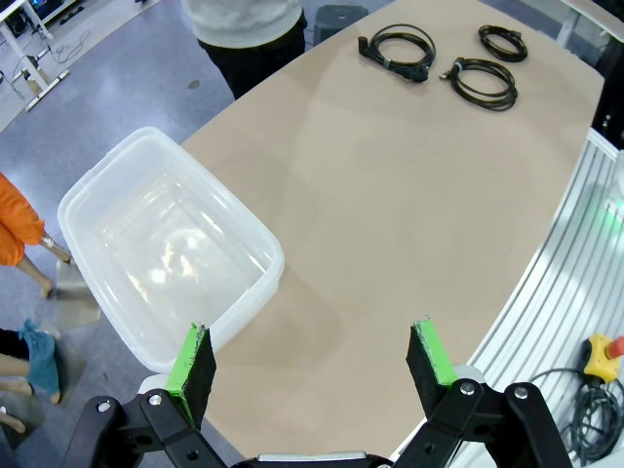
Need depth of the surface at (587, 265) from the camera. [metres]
0.606 m
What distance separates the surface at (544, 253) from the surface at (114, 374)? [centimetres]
163.6 cm
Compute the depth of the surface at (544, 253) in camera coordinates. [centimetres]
62.7 cm
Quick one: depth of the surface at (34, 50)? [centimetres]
253.3 cm
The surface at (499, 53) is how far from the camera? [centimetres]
67.2 cm
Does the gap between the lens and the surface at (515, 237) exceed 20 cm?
yes
